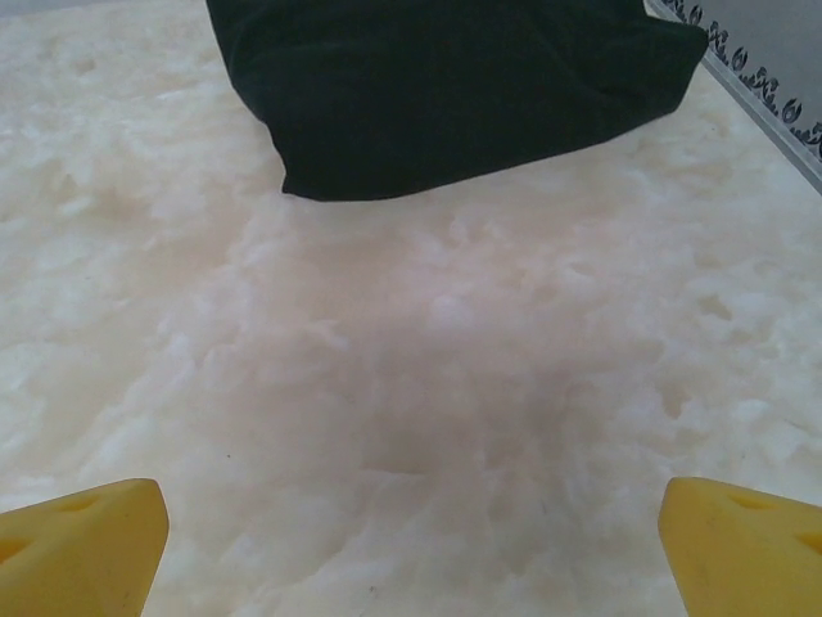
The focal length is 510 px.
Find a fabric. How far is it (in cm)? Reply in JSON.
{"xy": [383, 99], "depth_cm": 21.9}
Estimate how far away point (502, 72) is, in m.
0.227
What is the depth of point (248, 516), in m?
0.173
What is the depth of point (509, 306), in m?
0.212
